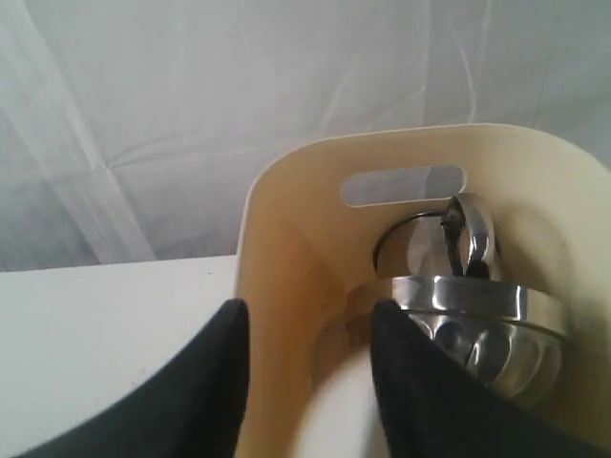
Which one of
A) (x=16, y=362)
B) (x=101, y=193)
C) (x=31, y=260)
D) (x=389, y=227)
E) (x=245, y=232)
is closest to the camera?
(x=245, y=232)

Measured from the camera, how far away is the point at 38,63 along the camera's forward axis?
0.352m

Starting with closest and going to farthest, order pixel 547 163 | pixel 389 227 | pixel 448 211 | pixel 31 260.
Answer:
pixel 547 163 < pixel 448 211 < pixel 389 227 < pixel 31 260

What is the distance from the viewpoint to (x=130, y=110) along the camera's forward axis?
15.08 inches

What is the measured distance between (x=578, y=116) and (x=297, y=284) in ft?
0.936

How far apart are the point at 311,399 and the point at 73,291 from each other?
0.223 m

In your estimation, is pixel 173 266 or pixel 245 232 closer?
pixel 245 232

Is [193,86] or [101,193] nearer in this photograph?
[193,86]

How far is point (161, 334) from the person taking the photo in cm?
35.6

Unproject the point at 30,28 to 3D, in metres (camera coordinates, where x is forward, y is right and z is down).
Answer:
(0.331, -0.191, -0.125)

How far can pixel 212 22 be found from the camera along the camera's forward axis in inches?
13.23

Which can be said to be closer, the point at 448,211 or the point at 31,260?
the point at 448,211

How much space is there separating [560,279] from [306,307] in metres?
0.153

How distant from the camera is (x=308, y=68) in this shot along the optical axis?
1.192 feet

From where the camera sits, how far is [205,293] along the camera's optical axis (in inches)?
15.08

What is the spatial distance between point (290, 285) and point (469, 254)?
108 millimetres

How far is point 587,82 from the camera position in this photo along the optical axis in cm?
38.0

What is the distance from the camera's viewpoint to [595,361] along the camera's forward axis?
0.736 feet

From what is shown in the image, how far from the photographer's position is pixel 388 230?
12.44 inches

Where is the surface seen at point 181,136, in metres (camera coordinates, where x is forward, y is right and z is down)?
(0.403, -0.104, -0.061)

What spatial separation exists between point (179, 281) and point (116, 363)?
7.9 cm

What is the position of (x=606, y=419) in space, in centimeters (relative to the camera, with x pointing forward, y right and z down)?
(21.3, 13.6, 9.5)

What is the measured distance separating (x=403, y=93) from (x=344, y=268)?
6.01 inches
